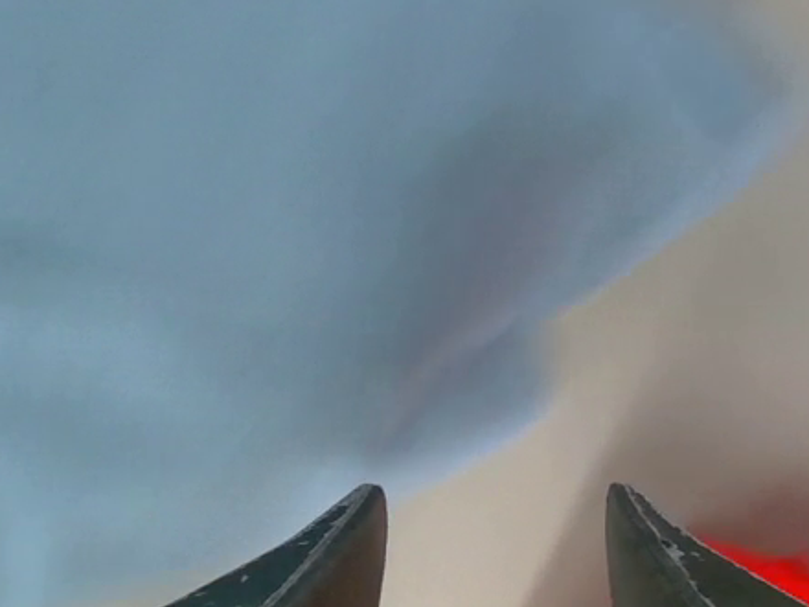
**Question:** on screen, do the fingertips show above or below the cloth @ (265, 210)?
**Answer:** In the photo, the fingertips are below the cloth @ (265, 210).

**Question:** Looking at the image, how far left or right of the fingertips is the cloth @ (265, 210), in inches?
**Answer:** Roughly 2.3 inches to the left for the cloth @ (265, 210).

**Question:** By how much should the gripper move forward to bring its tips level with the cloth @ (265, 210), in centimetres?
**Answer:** Roughly 7.4 centimetres.

